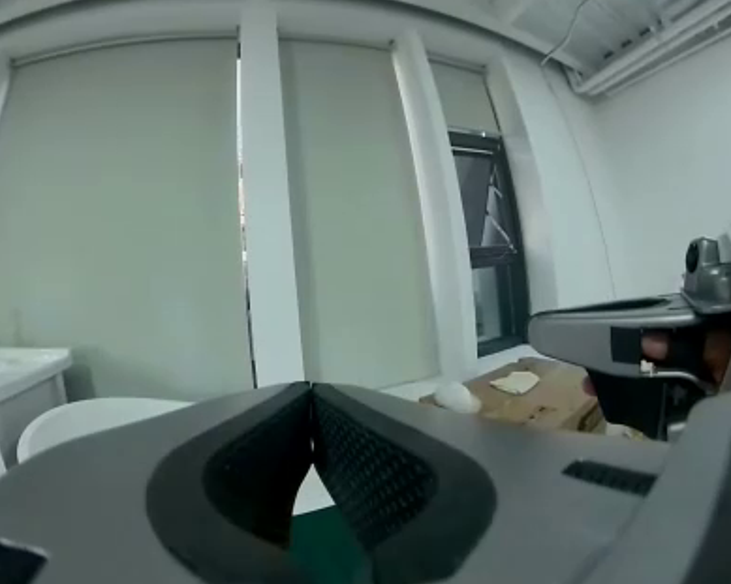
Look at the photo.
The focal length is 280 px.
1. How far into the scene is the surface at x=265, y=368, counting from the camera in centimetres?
~116 cm
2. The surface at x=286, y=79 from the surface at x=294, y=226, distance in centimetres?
~89 cm
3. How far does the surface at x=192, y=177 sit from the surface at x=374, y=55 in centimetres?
~144 cm
